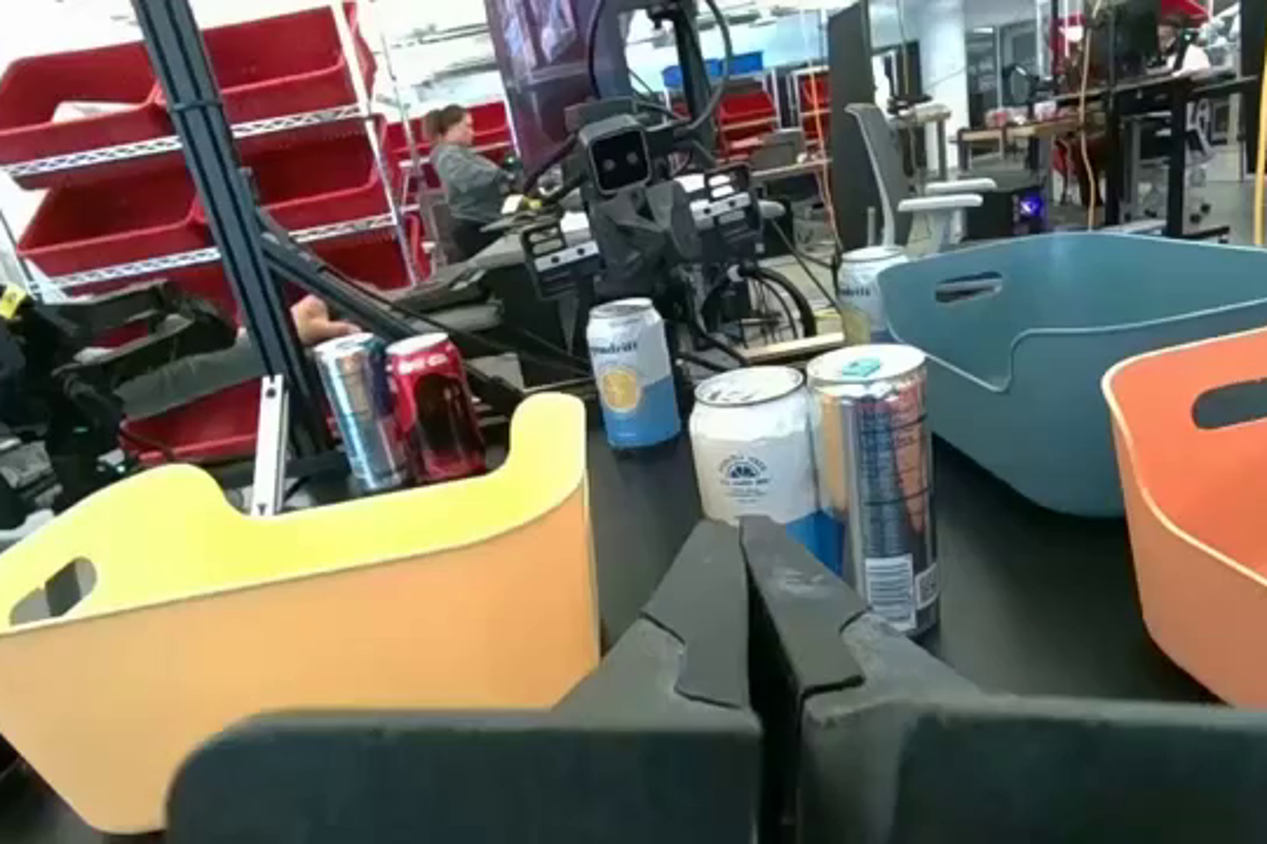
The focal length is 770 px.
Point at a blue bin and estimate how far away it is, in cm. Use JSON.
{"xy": [1035, 303], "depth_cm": 63.1}
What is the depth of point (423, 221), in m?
2.683
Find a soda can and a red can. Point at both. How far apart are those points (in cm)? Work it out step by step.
Soda can: at (627, 331), depth ≈ 62.7 cm
Red can: at (435, 418), depth ≈ 65.9 cm
Offset across the image ≈ 18.1 cm
Depth offset = 65.9 − 62.7 = 3.2 cm
Straight-line distance = √(offset across the image² + depth offset²) = √(18.1² + 3.2²) = 18.4 cm
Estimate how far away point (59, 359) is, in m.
0.729
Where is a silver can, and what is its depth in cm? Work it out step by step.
Location: (866, 378)
Edge pixels: (821, 495), (929, 487)
Apparent size = √((929 − 821)² + (495 − 487)²) = 108 px
Real size ≈ 4.8 cm
Distance from the camera = focal length × real size / apparent size = 770 × 4.8 / 108 = 34.2 cm
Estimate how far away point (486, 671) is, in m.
0.296
